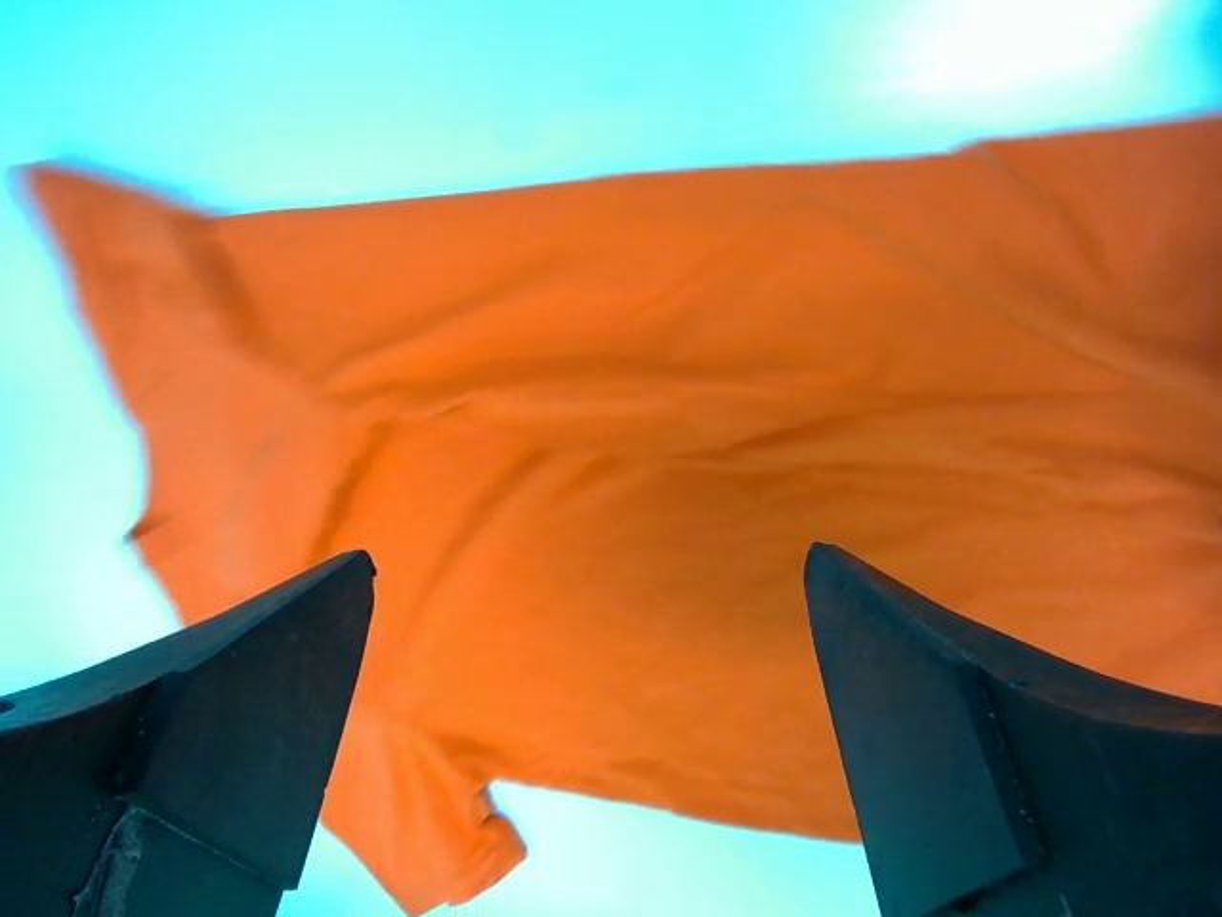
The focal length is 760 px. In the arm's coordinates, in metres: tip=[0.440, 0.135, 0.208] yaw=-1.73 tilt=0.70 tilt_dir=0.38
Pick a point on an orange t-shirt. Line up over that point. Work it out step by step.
Orange t-shirt: pixel (587, 405)
Going straight down, the gripper lands at: (768, 403)
Gap right in the picture ≈ -0.076 m
Gap up in the picture ≈ -0.006 m
Picture right, in the arm's axes = (cos(yaw), sin(yaw)) = (cos(-1.73), sin(-1.73)) = (-0.159, -0.987)
Picture up, in the arm's axes = (-sin(yaw), cos(yaw)) = (0.987, -0.159)
Move = gap right · picture right + gap up · picture up = -0.076 · (-0.159, -0.987) + (-0.006) · (0.987, -0.159) = (0.006, 0.076) m
Target = tip + move = (0.440, 0.135) + (0.006, 0.076) = (0.446, 0.211) m
Distance to move = √(0.006² + 0.076²) = 0.076 m
Already lined up (within 0.02 m)? 0.076 ≥ 0.02, so no
